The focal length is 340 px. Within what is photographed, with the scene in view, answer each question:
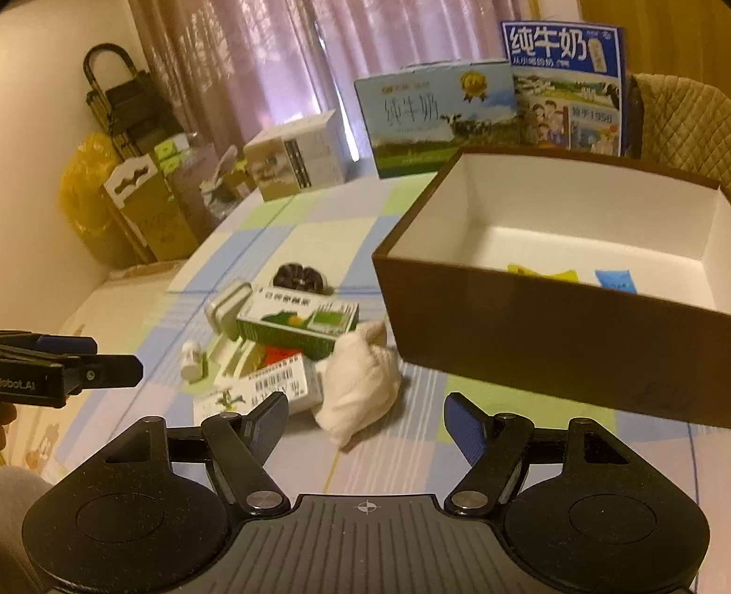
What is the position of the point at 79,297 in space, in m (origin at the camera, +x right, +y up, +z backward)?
(-1.427, 0.021, -1.322)

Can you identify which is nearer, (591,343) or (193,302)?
(591,343)

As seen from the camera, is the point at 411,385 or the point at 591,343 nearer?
the point at 591,343

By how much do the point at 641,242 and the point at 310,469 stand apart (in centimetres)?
45.3

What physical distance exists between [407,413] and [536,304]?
14.0cm

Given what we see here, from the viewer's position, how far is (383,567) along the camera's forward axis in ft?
0.131

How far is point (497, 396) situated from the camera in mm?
268

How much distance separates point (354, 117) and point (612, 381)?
5.177 feet

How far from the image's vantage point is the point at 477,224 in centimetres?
45.7

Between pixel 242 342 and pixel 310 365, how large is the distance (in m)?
0.114

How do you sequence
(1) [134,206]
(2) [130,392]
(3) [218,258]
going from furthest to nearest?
1. (1) [134,206]
2. (3) [218,258]
3. (2) [130,392]

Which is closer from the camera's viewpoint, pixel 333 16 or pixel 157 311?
pixel 157 311

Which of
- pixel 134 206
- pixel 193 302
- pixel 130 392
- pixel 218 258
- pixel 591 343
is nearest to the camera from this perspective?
pixel 591 343

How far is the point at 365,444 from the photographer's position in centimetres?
26.5

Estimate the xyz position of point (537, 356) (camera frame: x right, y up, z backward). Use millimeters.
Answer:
(125, -42, -230)

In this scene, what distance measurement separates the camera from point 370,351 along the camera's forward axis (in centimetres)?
26.6

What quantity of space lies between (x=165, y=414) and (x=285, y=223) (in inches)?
15.36

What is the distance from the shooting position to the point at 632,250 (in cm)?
34.4

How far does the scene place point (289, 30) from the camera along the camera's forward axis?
4.035 feet

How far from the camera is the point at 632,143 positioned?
0.471 metres

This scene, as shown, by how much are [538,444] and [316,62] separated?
168.6 cm

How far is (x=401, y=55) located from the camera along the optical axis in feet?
4.135

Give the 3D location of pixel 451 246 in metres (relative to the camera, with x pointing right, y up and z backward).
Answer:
(0.099, 0.058, -0.393)
